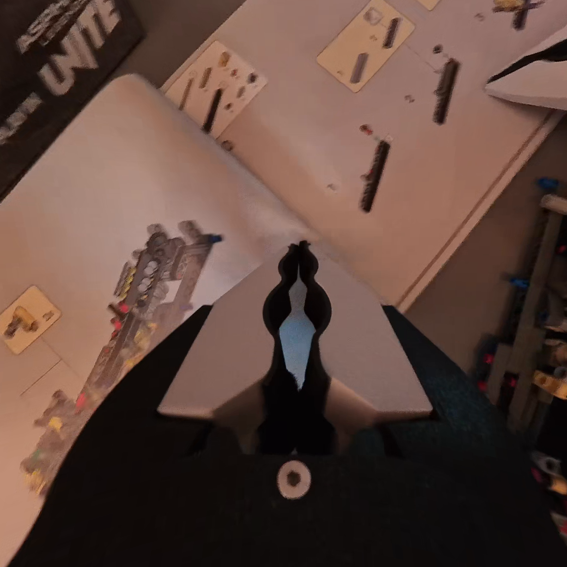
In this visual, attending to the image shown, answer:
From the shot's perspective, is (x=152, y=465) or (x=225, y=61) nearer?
(x=152, y=465)

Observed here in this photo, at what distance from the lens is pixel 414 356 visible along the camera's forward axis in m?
0.077

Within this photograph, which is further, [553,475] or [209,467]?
[553,475]

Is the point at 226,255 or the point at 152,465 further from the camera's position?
the point at 226,255

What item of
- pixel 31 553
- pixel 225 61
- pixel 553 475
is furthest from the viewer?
pixel 225 61

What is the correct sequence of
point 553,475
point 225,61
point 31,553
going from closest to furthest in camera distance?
1. point 31,553
2. point 553,475
3. point 225,61

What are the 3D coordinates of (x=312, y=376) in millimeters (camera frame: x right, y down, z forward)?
(9, 26, 80)

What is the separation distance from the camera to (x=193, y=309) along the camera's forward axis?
0.146 metres

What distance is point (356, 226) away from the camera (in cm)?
16.3

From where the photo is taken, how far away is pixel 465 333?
0.162 m

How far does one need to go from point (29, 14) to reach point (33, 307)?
135 millimetres

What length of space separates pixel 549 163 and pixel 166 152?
225mm

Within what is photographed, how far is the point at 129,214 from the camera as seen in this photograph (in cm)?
14.5

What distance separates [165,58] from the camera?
17.3 centimetres

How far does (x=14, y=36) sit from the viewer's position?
129mm

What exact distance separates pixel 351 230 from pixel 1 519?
239mm

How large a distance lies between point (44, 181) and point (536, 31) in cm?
30.6

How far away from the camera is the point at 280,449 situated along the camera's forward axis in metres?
0.152

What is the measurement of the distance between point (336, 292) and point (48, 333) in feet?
0.520

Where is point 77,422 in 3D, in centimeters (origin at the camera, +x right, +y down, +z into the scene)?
(-10.9, 7.4, 15.8)

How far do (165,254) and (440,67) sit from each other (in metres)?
0.199

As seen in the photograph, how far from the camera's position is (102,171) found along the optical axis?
5.58 inches

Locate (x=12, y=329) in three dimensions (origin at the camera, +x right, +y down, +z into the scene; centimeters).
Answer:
(-14.4, 2.5, 16.1)
